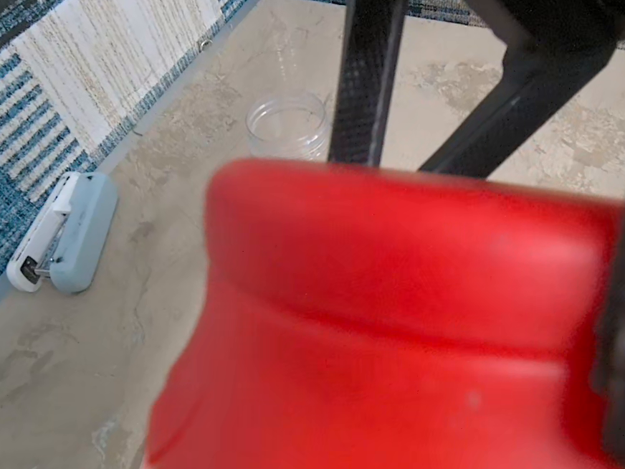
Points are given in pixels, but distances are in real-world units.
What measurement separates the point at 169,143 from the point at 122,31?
0.381ft

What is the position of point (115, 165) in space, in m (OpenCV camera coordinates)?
(-0.181, -0.059, 0.505)

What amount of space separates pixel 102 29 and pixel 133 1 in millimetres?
47

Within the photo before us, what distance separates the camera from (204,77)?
0.555 meters

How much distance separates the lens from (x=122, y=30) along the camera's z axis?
1.717ft

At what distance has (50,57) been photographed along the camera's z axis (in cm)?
46.6

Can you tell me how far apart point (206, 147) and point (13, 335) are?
213 millimetres

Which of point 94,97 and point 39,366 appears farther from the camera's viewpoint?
point 94,97

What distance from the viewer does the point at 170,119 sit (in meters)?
0.521

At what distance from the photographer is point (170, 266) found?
0.409 m

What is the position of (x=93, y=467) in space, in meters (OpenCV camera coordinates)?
(-0.132, 0.137, 0.319)

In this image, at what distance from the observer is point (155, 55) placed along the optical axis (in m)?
0.567

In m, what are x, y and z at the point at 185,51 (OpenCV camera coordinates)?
(-0.137, -0.193, 0.603)

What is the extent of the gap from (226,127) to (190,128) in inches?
1.39

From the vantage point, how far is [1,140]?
0.445m

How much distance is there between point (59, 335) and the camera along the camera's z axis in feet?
1.266

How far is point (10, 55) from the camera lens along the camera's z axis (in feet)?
1.439

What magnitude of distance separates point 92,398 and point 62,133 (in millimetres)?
246

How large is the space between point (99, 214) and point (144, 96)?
183 mm
